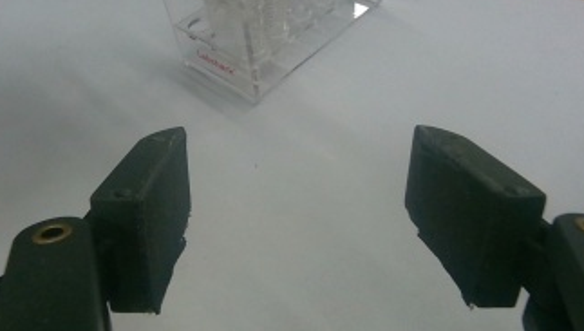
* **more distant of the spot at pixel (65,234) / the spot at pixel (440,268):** The spot at pixel (440,268)
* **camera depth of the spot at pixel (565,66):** 277 mm
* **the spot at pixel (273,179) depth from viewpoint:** 228 mm
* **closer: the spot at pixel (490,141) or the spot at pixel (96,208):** The spot at pixel (96,208)
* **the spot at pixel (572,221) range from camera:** 72 mm
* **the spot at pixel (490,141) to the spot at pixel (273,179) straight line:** 131 mm
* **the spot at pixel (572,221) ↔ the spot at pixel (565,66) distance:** 258 mm
